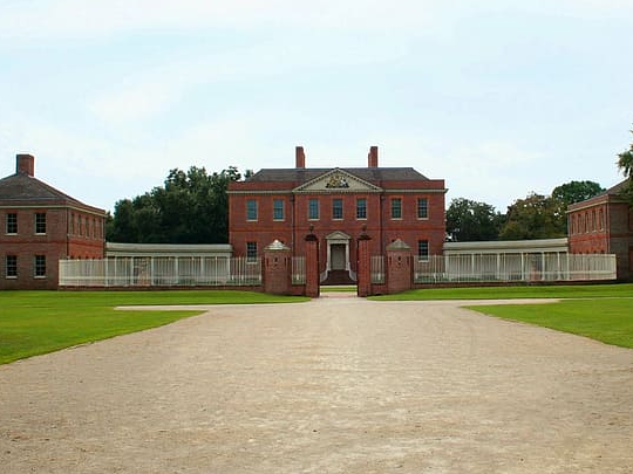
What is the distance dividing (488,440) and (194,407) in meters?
3.30

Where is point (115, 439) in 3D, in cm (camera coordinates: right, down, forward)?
(-171, 172, 794)

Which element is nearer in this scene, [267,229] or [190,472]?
[190,472]

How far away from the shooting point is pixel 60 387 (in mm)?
11308

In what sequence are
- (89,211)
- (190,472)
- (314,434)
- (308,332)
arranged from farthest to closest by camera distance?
(89,211) > (308,332) > (314,434) > (190,472)

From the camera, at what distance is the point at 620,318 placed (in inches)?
906

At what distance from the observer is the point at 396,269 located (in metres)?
45.7

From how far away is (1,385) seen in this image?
11601 mm

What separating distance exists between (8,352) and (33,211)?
157 feet

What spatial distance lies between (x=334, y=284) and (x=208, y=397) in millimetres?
54566

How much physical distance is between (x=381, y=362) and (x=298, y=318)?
11.9m

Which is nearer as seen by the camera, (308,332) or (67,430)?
(67,430)

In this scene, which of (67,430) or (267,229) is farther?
(267,229)

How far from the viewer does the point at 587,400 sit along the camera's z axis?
9.84 metres

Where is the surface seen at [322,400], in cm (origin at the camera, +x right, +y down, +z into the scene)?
(7, 177, 1002)

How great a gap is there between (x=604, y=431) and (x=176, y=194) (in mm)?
73521

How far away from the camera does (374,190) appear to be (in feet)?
220

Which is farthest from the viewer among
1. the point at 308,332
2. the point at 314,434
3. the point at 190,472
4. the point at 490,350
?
the point at 308,332

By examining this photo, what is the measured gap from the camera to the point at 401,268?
4598cm

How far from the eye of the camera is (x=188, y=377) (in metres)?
12.2

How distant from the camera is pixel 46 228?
6157 centimetres

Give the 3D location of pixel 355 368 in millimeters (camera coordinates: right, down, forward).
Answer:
(564, 1874, 13244)

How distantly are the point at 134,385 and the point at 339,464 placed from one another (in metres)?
5.22
